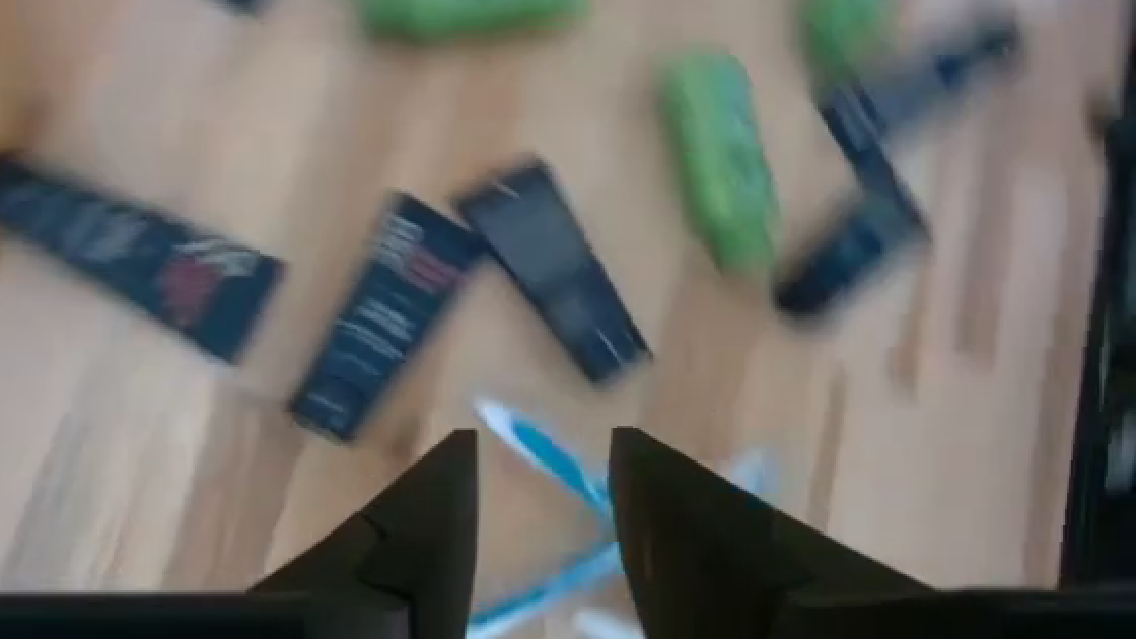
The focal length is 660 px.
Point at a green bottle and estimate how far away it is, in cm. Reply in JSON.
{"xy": [727, 187], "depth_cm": 30.1}
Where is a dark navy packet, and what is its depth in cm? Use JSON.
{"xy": [516, 211], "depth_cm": 28.8}
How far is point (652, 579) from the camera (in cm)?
8.7
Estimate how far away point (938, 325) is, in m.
0.35
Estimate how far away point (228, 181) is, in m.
0.28
